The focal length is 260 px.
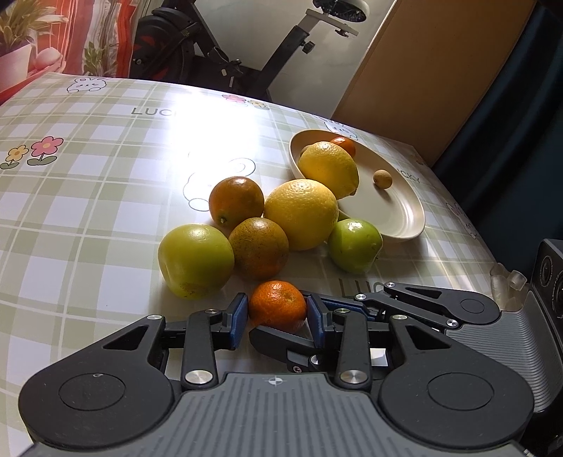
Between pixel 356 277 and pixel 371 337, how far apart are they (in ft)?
0.446

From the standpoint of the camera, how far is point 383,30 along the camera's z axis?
0.429 meters

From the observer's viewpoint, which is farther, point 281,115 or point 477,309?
point 281,115

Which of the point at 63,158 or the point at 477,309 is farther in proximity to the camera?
the point at 63,158

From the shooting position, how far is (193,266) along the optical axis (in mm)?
135

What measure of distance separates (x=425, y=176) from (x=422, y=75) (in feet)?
0.869

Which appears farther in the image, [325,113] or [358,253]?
[325,113]

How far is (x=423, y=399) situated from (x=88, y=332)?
163mm

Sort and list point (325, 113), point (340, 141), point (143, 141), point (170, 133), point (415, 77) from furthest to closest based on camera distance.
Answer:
point (325, 113) → point (415, 77) → point (340, 141) → point (170, 133) → point (143, 141)

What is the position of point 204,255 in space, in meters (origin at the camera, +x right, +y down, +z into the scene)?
(-0.039, 0.010, 0.139)

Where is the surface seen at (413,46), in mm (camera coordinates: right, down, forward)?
(322, -445, 429)

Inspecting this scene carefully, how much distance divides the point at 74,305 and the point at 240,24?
52.86 inches

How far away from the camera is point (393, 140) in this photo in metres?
0.564

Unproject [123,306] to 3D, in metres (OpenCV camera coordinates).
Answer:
(-0.093, 0.042, 0.138)

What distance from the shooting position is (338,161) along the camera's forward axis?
0.767 ft

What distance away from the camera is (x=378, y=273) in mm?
237

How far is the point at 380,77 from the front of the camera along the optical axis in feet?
1.688

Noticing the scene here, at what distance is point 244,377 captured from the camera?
0.200 feet

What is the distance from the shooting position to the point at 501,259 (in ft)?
1.312

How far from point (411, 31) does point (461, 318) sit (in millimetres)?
630

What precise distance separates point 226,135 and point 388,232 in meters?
0.221

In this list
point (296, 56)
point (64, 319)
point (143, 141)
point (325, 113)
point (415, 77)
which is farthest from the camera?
point (325, 113)

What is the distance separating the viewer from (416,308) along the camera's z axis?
0.446 feet
